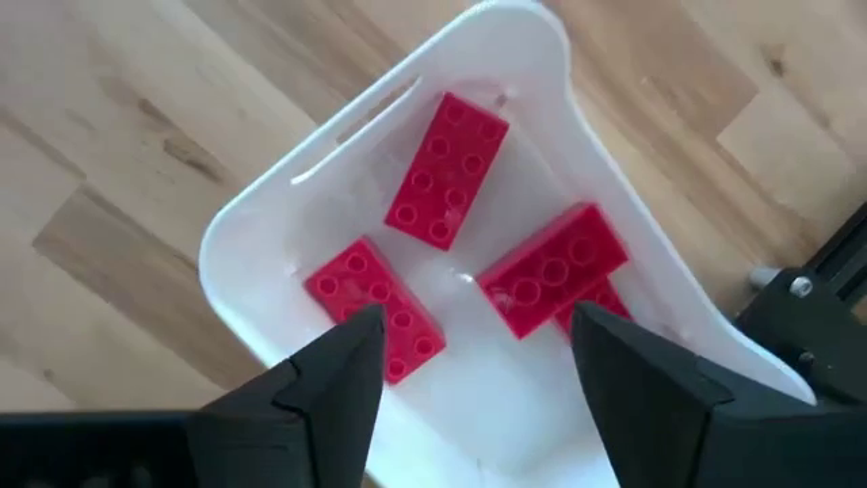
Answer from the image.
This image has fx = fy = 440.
80 millimeters wide hole, the red block at <458, 148> pass or not
Yep

I'd like the real length of the red block at <458, 148>, please. No need to be exact.
Roughly 63 millimeters

How far would I have to move to get from the red block at <458, 148> to the white tray at <485, 422> in a straight line? No need to be exact.
Roughly 143 millimeters

